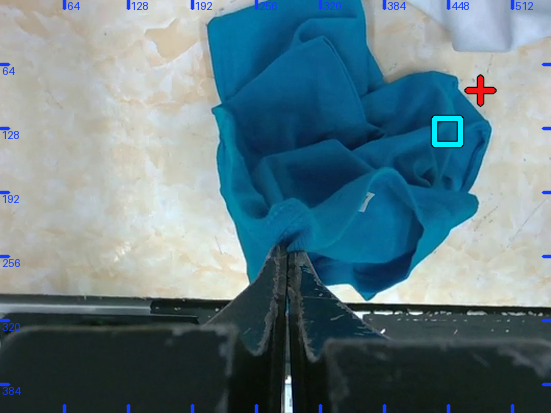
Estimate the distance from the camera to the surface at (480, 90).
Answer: I'd estimate 35.5 cm.
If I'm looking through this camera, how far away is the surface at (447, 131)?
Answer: The depth is 31.9 cm.
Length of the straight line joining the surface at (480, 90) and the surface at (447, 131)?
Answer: 7.4 cm
